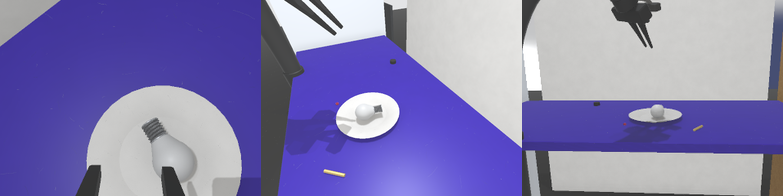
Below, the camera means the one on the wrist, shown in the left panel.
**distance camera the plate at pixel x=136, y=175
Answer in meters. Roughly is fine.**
The estimated depth of the plate at pixel x=136, y=175 from the camera is 0.37m.

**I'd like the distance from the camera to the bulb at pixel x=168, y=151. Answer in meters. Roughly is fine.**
The z-distance from the camera to the bulb at pixel x=168, y=151 is 0.32m.

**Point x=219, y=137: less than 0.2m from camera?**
no

